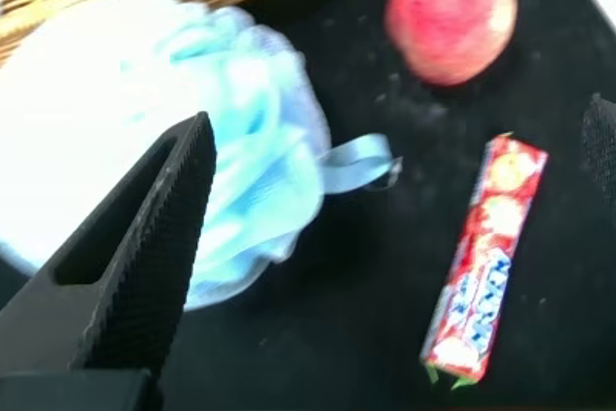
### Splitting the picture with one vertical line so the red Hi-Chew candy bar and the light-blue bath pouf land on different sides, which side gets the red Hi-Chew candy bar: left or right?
right

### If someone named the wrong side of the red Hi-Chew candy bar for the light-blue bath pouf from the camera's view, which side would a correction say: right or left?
left

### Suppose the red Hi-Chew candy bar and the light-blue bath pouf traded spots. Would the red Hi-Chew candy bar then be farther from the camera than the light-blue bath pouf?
no

